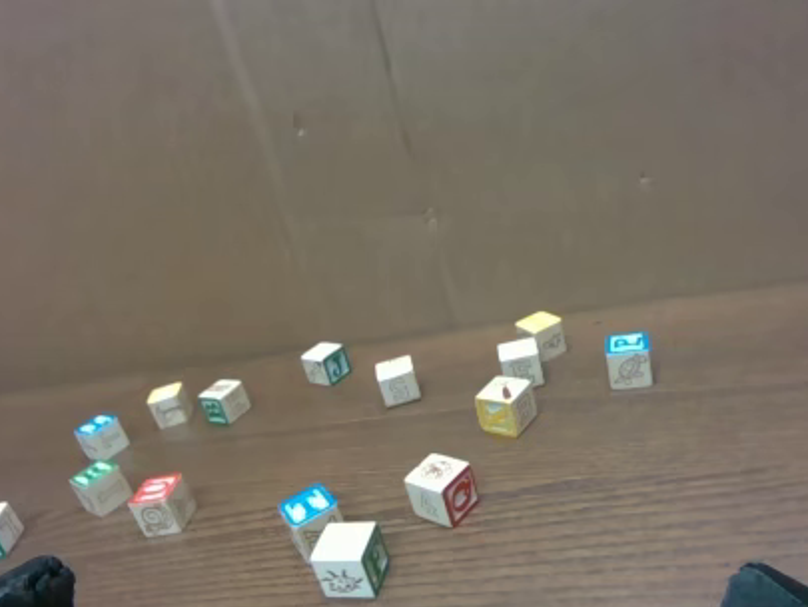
To be in line with the yellow cube seen at (507, 400), the fingertips should slide 62 millimeters to the right.
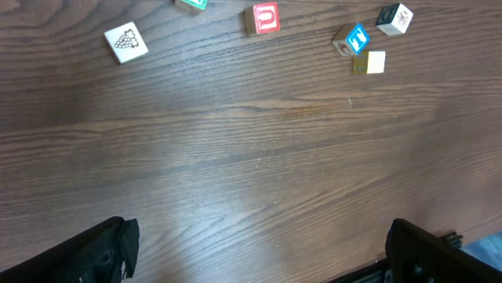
To be in line with the yellow cube seen at (370, 59), the fingertips should slide 168 millimeters to the right.
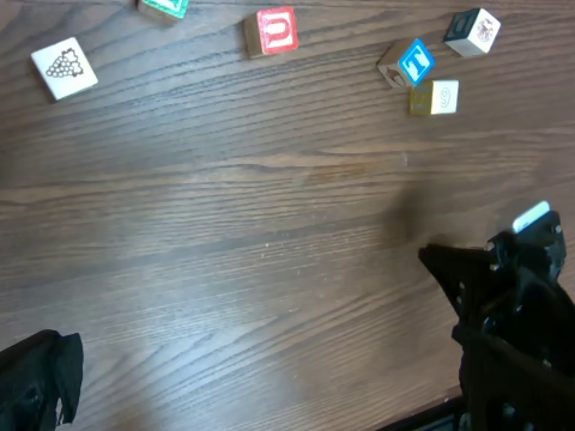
To be in line with the yellow cube, the fingertips should slide 165 millimeters to the right.
